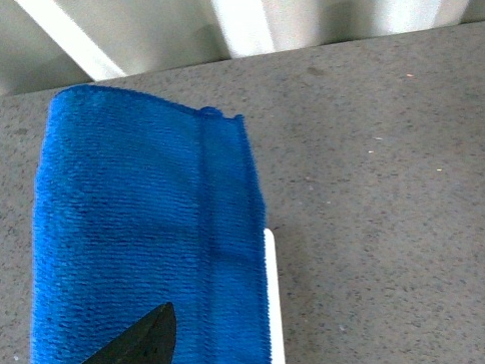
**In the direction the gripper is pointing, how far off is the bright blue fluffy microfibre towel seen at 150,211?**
0.090 m

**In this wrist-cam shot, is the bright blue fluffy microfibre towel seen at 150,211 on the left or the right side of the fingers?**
left

